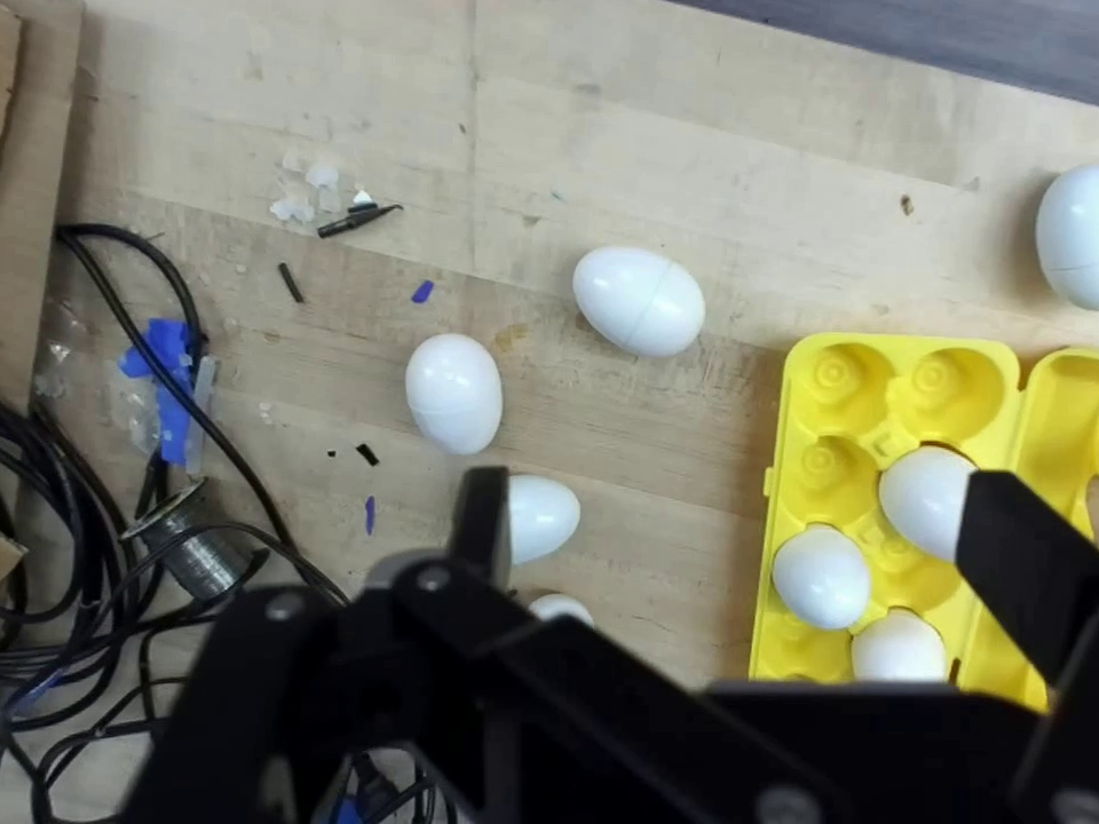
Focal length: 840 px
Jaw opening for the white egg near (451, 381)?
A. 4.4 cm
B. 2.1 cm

A.

